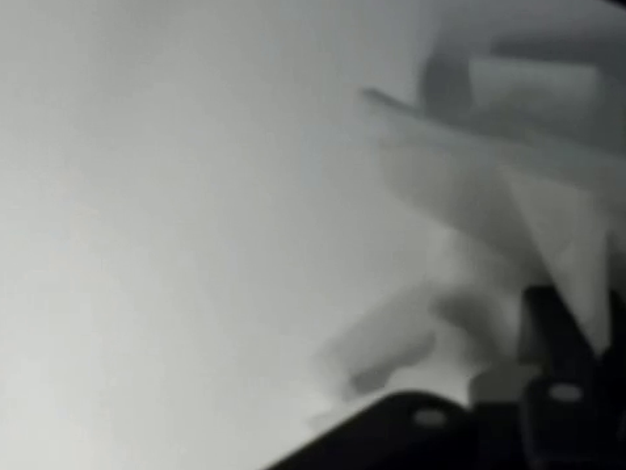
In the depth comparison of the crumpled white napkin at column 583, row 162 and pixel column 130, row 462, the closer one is the crumpled white napkin at column 583, row 162.
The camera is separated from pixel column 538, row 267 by 165 millimeters.
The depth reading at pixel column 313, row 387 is 182 millimeters.
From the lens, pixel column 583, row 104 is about 161 millimeters away.
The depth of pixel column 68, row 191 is 179 millimeters.
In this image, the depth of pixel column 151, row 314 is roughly 183 millimeters.
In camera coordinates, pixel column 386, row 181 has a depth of 170 millimeters.
